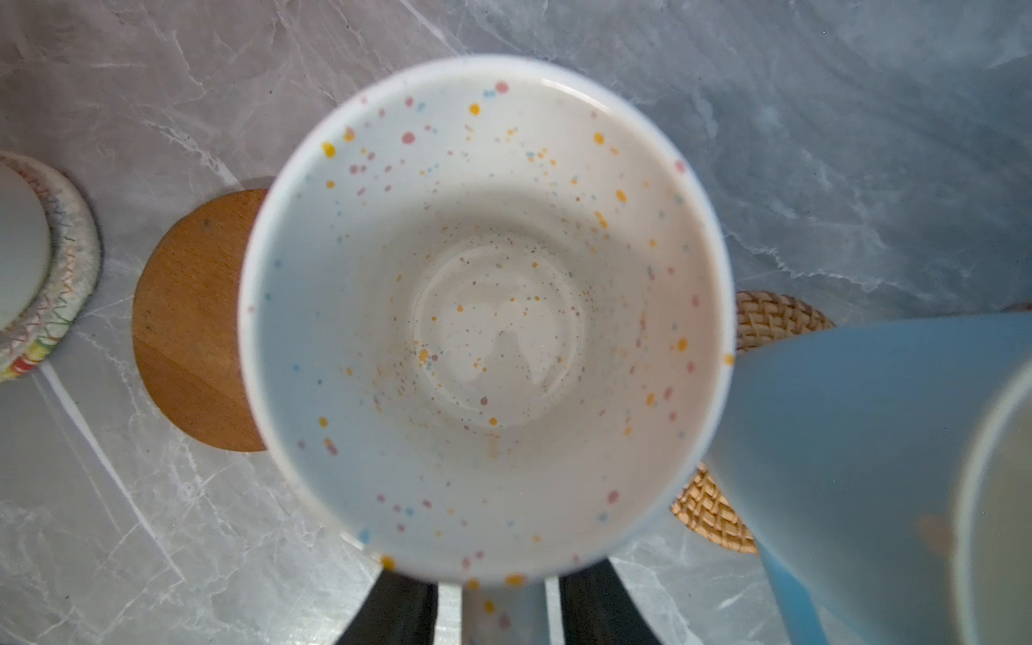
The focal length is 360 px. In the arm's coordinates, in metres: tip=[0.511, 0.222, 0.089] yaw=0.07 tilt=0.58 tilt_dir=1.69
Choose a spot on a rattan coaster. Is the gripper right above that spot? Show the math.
Rattan coaster: pixel (775, 316)
Going straight down, the gripper lands at: (499, 519)
Error right in the picture ≈ 0.123 m
Error up in the picture ≈ 0.056 m
Picture right, in the arm's axes = (cos(yaw), sin(yaw)) = (cos(0.07), sin(0.07)) = (0.998, 0.070)
Picture up, in the arm's axes = (-sin(yaw), cos(yaw)) = (-0.070, 0.998)
Move = error right · picture right + error up · picture up = 0.123 · (0.998, 0.070) + 0.056 · (-0.070, 0.998) = (0.119, 0.064) m
Goal = tip + move = (0.511, 0.222) + (0.119, 0.064) = (0.630, 0.286) m
Distance to move = √(0.119² + 0.064²) = 0.135 m
Lined up (within 0.02 m)? 0.135 ≥ 0.02, so no
